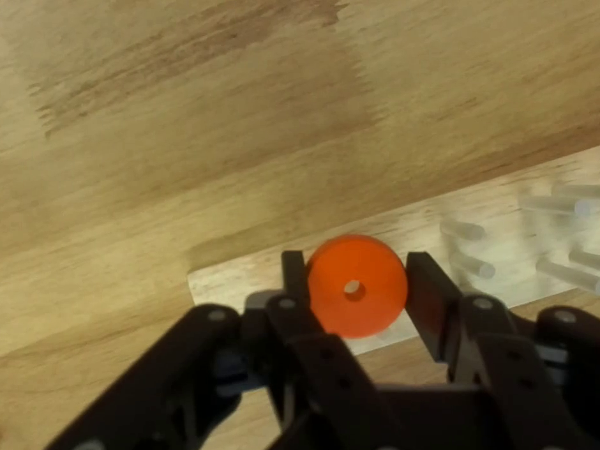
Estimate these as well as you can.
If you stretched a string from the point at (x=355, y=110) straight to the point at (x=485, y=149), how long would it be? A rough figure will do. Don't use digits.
Fifty-eight millimetres
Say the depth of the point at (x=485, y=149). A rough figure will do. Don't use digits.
Two hundred five millimetres
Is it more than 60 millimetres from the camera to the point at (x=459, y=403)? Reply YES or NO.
YES
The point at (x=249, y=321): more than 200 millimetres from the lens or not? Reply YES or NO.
NO
